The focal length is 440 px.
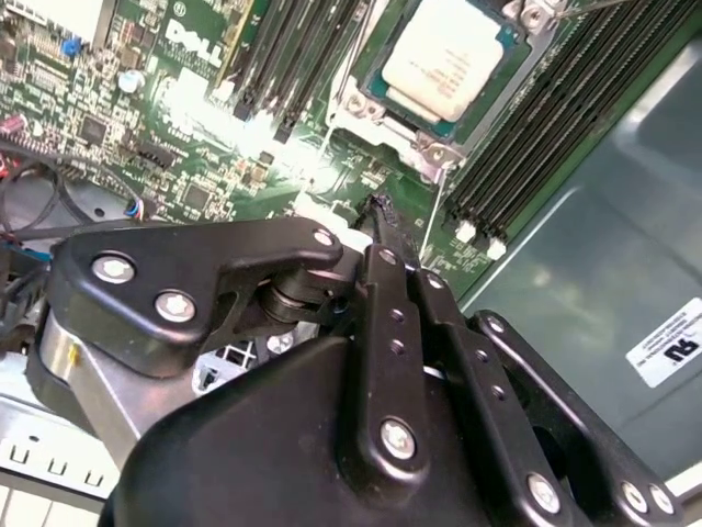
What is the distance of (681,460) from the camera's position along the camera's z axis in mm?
123

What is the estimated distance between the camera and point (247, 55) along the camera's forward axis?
193mm

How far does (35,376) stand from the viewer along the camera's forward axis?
0.267ft

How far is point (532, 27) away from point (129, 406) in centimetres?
20.7

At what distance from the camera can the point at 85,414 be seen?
80mm

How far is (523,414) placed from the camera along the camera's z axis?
8.5 cm

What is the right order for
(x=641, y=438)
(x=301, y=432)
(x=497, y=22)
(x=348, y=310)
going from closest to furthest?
1. (x=301, y=432)
2. (x=348, y=310)
3. (x=641, y=438)
4. (x=497, y=22)

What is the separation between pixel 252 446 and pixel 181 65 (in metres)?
0.19

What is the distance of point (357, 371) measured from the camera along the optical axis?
78 millimetres

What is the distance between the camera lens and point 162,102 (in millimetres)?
210

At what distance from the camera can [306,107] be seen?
21.0cm

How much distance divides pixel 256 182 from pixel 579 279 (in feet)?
0.54

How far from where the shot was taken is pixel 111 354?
0.07 m

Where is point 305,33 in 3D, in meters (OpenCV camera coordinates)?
(-0.020, -0.100, 0.191)

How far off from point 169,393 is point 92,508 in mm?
233

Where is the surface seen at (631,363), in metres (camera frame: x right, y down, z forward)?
(0.099, 0.036, 0.151)

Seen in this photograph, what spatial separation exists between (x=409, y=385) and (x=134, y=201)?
7.79 inches

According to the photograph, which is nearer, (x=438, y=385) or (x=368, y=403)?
(x=368, y=403)

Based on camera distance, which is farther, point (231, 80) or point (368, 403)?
point (231, 80)

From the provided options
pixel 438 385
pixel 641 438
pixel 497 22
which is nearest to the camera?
pixel 438 385

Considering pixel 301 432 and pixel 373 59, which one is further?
pixel 373 59

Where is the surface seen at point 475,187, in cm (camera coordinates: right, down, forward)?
(6.6, -3.8, 22.8)
